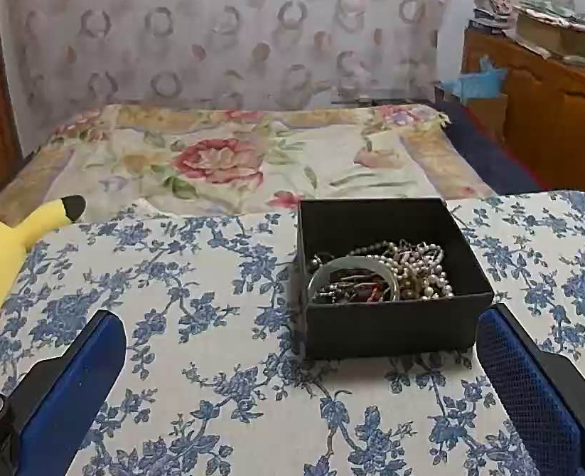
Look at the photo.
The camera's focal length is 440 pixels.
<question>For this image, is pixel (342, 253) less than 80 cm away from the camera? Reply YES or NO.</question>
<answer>YES</answer>
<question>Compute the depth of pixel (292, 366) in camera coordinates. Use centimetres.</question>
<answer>roughly 30.0 cm</answer>
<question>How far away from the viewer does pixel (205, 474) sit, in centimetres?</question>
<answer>roughly 22.9 cm</answer>
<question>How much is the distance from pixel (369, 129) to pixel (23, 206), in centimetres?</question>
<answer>roughly 104.1 cm</answer>
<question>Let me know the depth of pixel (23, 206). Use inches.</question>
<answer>roughly 34.5 in</answer>
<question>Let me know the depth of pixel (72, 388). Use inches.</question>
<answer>roughly 3.4 in</answer>
